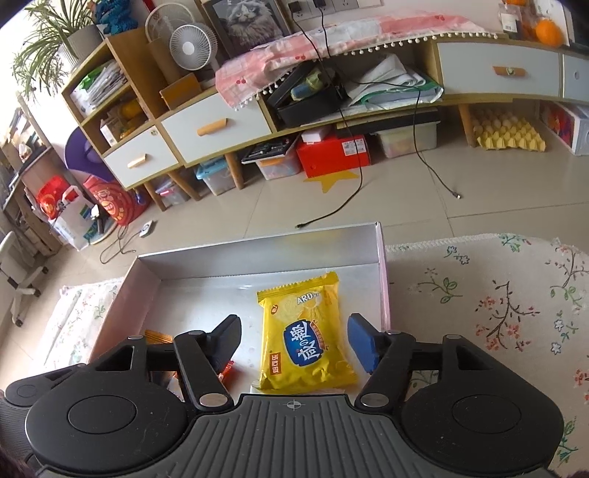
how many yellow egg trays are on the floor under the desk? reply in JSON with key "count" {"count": 1}
what depth is the yellow pack @ column 306, row 338 at
Use centimetres. Format: JSON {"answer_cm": 16.8}
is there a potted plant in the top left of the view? yes, there is
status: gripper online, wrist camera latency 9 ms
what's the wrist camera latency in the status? 9 ms
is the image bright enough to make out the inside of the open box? Yes, the scene is well lit and the box interior is clearly visible.
